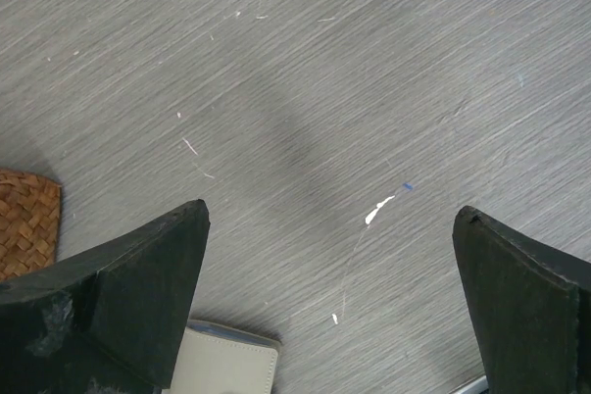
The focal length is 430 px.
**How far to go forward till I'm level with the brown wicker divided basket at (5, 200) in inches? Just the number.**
2.9

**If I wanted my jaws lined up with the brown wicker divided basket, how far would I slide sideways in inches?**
left by 8.2

